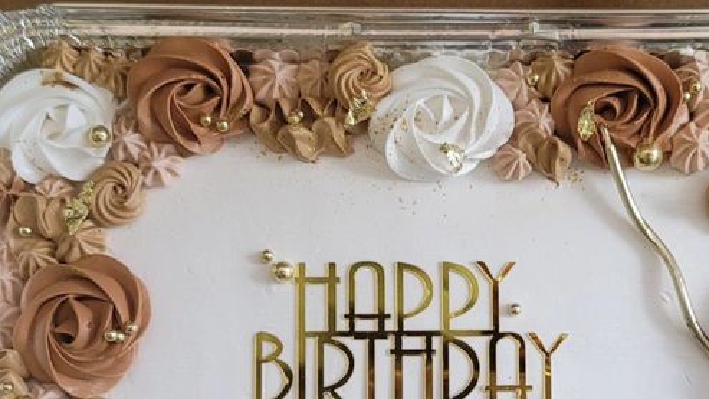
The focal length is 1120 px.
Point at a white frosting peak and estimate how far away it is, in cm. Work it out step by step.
Position in the image: (440, 118)
Edge pixels: (370, 139), (508, 100)
Span in pixels = sqrt((508 - 370)^2 + (139 - 100)^2) = 143 px
True span: about 4.7 cm
Distance = focal length * true span / span in pixels = 1120 * 4.7 / 143 = 36.8 cm
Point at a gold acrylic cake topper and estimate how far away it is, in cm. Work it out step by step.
Position in the image: (401, 346)
Edge pixels: (255, 343), (557, 346)
Span in pixels = sqrt((557 - 255)^2 + (346 - 343)^2) = 302 px
True span: about 9.8 cm
Distance = focal length * true span / span in pixels = 1120 * 9.8 / 302 = 36.3 cm
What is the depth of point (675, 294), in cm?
36.4
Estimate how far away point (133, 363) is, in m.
0.361
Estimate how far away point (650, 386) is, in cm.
36.3
